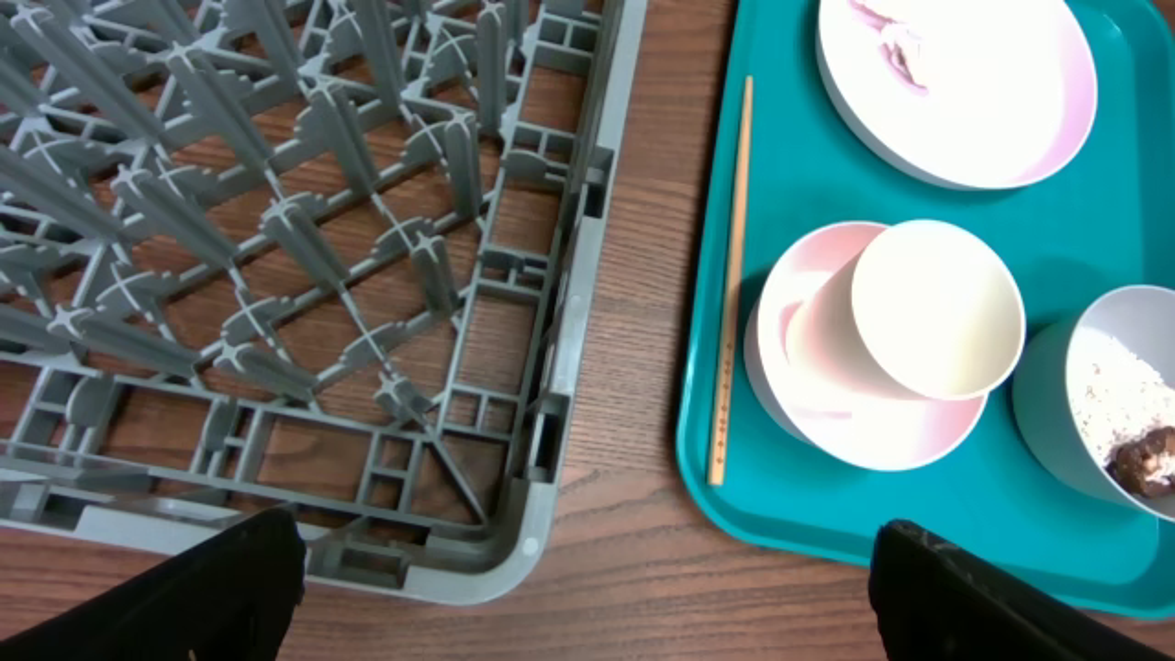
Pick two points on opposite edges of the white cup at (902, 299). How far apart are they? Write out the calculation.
Physical span ≈ 7.1 cm
Edge pixels: (897, 224), (910, 398)
Span in the image = sqrt((910 - 897)^2 + (398 - 224)^2) = 174 px
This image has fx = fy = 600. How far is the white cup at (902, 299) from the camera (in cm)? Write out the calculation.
Distance = focal length * physical span / span in the image = 600 * 7.1 / 174 = 24.5 cm
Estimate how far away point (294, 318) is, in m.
0.285
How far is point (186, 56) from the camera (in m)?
0.213
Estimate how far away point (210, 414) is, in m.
0.252
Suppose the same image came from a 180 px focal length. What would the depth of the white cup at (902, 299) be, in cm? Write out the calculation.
Distance = focal length * physical span / span in the image = 180 * 7.1 / 174 = 7.3 cm
